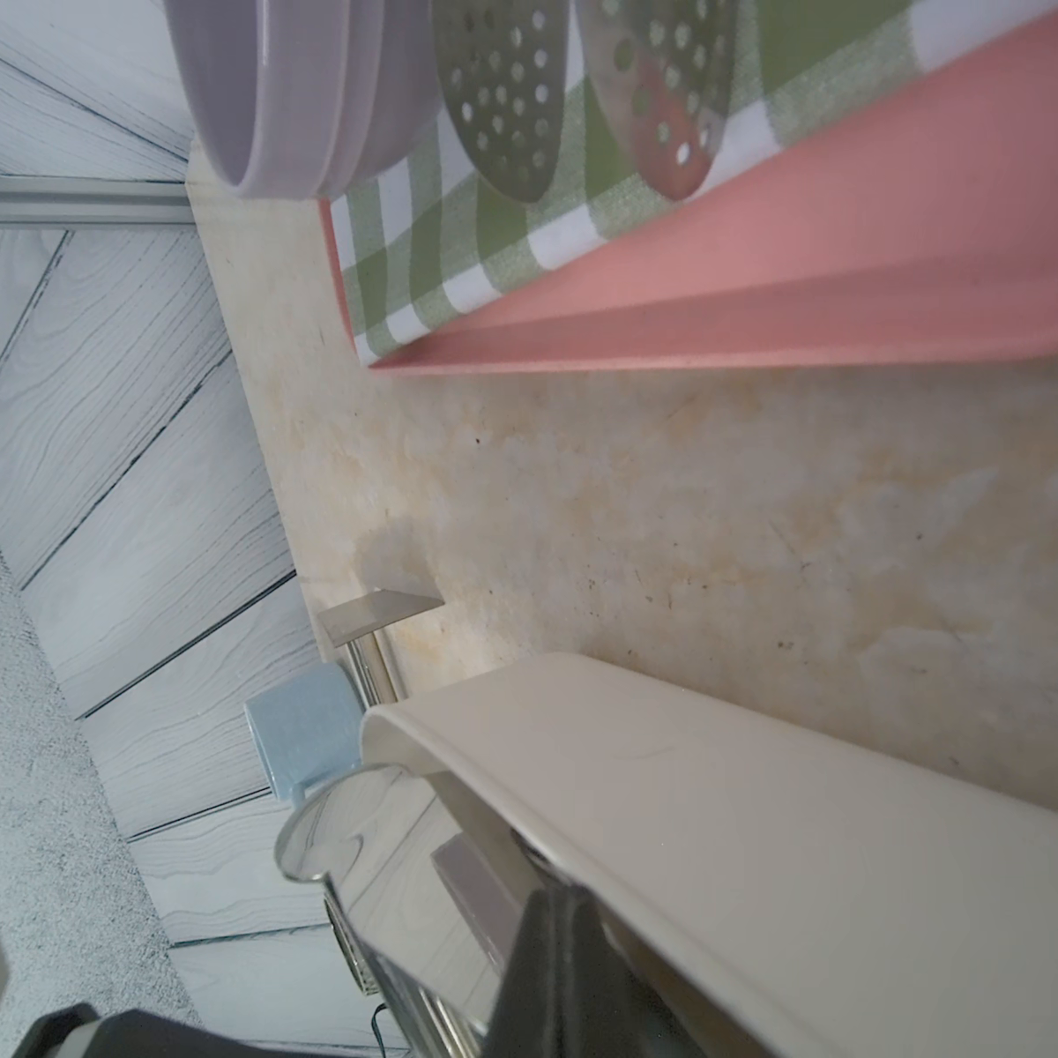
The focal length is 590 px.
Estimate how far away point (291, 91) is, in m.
0.127
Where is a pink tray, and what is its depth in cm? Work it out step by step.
Location: (1007, 214)
Opposite edges: (860, 113), (984, 359)
Span in pixels = √((984 − 860)² + (359 − 113)²) = 275 px
Physical span ≈ 4.3 cm
Depth = focal length × physical span / span in pixels = 590 × 4.3 / 275 = 9.2 cm
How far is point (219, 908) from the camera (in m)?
0.646
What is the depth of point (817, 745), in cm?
13.4
